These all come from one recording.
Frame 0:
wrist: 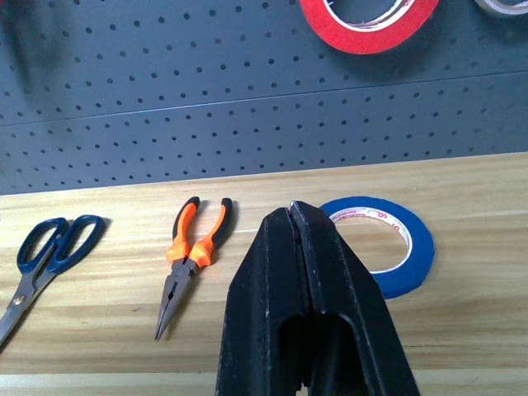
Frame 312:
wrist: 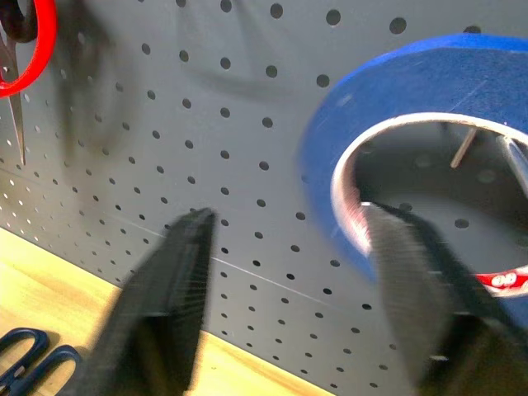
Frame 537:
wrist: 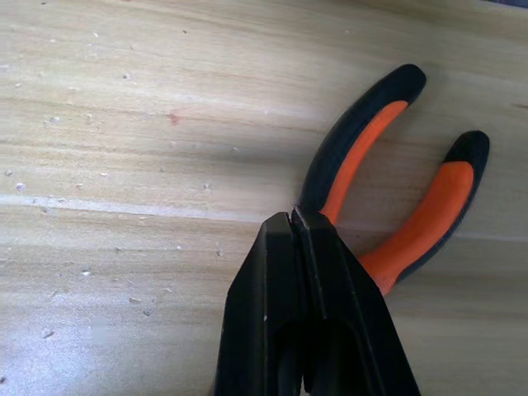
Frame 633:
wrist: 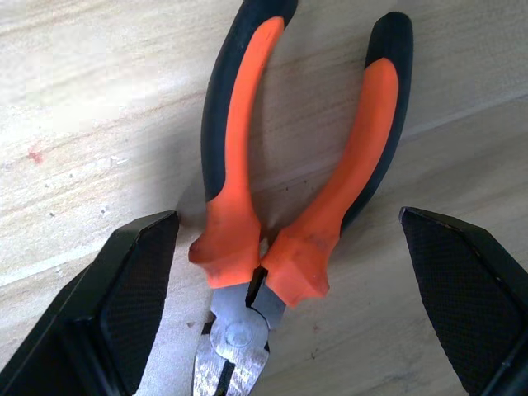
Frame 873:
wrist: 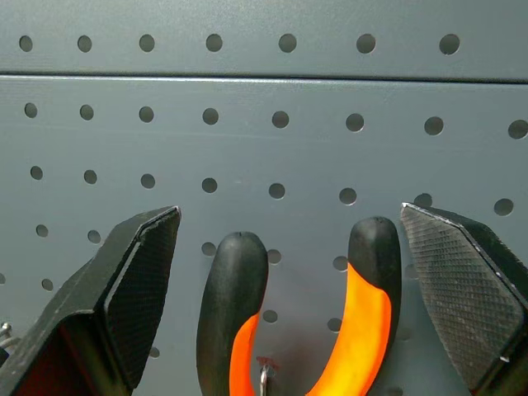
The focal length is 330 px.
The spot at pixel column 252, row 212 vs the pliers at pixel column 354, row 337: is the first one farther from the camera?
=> Yes.
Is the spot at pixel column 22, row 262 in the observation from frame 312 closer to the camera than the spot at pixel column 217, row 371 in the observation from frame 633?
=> No.
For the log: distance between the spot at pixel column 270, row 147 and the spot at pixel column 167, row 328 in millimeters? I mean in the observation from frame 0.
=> About 227 mm.
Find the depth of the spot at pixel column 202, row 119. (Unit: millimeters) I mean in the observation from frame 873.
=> About 125 mm.
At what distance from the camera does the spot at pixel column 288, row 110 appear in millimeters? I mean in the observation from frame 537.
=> About 121 mm.
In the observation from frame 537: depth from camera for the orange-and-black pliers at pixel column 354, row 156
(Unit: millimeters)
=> About 119 mm.
